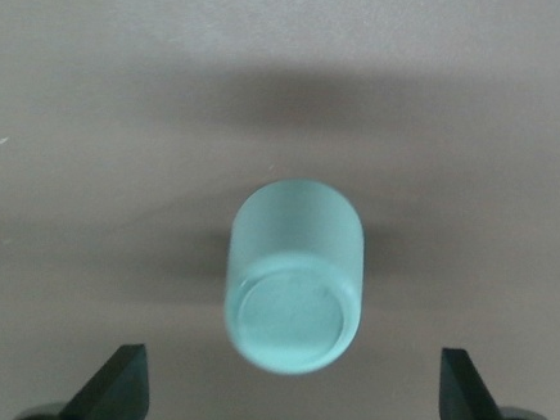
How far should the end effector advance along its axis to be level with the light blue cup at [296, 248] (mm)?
48
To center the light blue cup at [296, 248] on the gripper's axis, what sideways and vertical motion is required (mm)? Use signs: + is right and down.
(-4, -25)
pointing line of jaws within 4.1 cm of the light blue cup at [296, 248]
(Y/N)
Y.
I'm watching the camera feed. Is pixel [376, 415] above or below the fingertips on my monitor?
Below.
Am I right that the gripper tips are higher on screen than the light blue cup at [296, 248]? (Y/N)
N.
